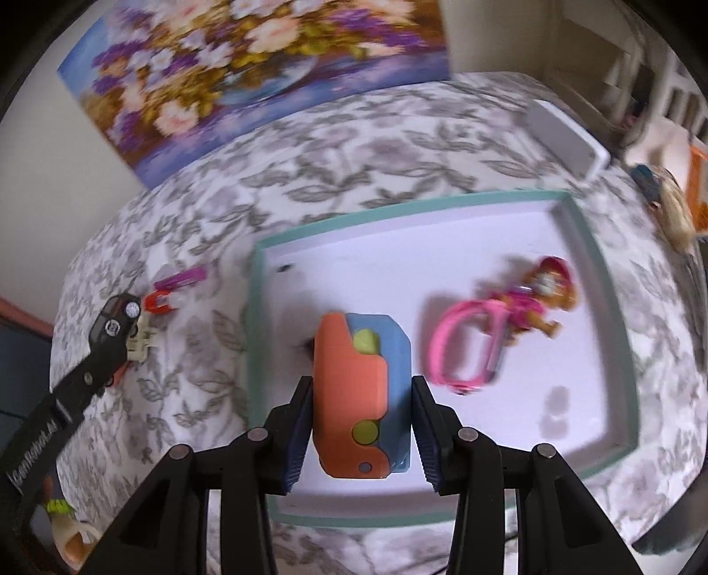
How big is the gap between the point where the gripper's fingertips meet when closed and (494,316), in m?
0.09

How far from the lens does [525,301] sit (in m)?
0.16

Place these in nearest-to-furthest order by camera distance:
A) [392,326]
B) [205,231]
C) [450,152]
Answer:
1. [392,326]
2. [450,152]
3. [205,231]

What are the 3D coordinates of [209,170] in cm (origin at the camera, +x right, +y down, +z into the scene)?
(-23.4, -22.0, 33.6)

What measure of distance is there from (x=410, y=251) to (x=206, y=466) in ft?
0.67

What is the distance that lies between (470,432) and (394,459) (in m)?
0.04

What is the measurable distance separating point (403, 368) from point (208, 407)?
0.682ft

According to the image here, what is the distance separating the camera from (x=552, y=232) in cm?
19.7

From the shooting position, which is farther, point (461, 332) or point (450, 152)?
point (450, 152)

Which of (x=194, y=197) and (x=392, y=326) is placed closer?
(x=392, y=326)

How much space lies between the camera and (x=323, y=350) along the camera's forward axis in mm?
105

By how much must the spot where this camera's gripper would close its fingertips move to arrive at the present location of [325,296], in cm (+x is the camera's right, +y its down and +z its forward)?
(-2.8, -4.9, 9.4)

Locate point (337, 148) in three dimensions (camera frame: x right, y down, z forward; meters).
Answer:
(-0.025, -0.194, 0.281)

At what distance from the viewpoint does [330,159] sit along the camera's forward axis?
0.28 meters

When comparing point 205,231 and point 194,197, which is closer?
point 205,231

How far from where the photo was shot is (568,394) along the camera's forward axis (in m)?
0.16

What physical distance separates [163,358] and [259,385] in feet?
0.51

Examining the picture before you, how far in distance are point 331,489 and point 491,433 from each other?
0.415 ft

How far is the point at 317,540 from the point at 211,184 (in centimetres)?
44.2

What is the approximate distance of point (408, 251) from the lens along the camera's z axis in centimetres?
22.0

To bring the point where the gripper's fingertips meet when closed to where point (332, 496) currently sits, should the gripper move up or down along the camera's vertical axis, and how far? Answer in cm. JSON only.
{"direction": "down", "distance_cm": 10.5}

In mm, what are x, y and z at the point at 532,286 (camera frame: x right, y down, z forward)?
(122, -18, 163)

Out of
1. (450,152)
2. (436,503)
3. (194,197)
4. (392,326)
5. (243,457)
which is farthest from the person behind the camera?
(194,197)

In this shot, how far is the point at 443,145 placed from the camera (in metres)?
0.25

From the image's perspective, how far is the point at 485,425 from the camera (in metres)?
0.17

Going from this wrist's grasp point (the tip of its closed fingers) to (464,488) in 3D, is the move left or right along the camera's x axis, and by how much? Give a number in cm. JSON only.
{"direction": "right", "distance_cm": 2.7}

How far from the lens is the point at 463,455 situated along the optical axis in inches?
2.70
